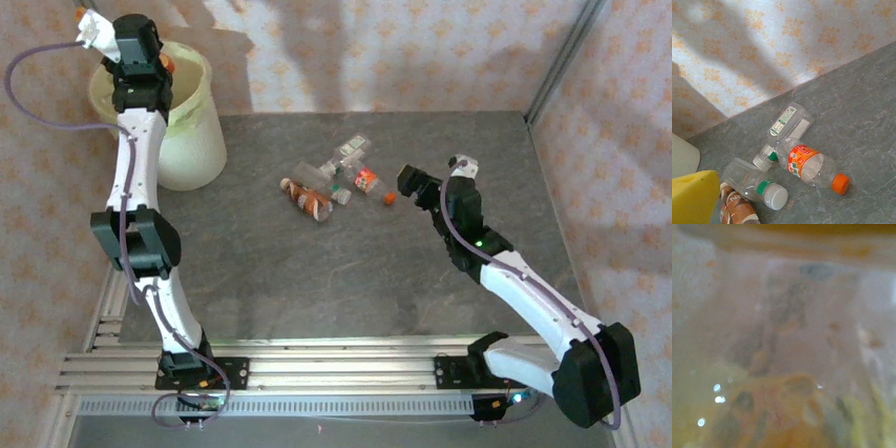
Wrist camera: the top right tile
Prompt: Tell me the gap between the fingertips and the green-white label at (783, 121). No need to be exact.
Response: 32 centimetres

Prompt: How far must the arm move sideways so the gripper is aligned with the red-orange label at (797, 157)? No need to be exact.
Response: 2 centimetres to the left

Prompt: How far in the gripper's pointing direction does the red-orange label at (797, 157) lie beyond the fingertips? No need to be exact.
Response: 19 centimetres

